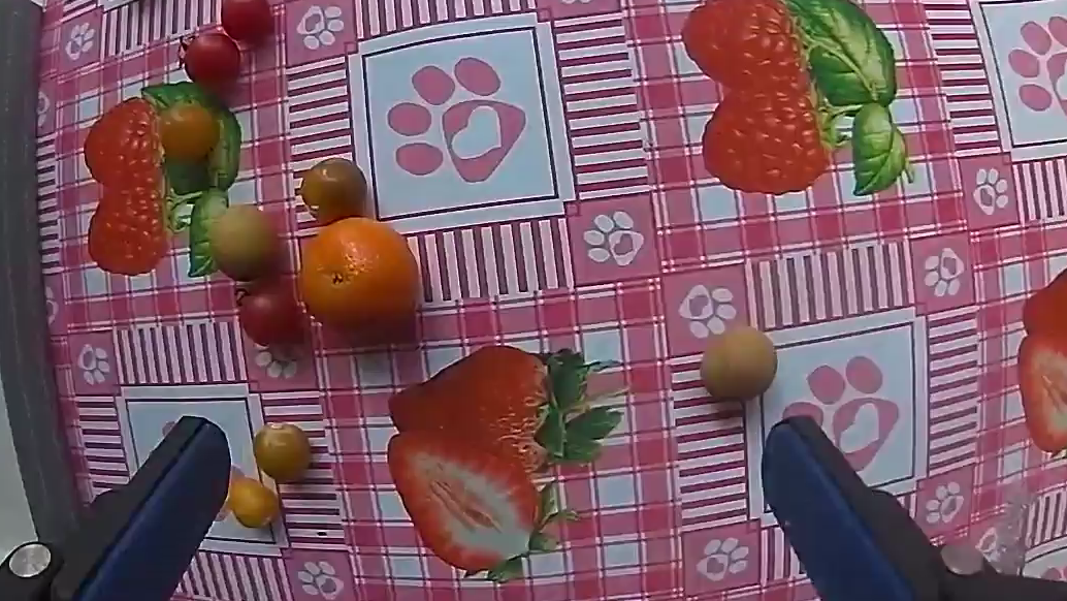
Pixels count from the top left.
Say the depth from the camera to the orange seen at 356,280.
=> Approximately 0.191m.
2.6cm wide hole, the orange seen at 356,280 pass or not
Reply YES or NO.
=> NO.
